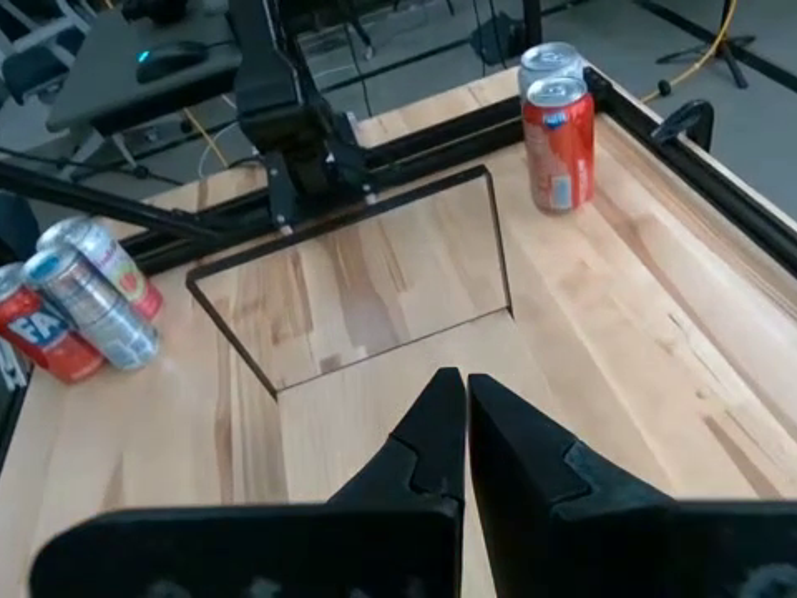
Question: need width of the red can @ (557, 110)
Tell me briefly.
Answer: The span of the red can @ (557, 110) from edge to edge is 2.5 inches.

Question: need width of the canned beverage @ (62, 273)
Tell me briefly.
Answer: The span of the canned beverage @ (62, 273) from edge to edge is 1.9 inches.

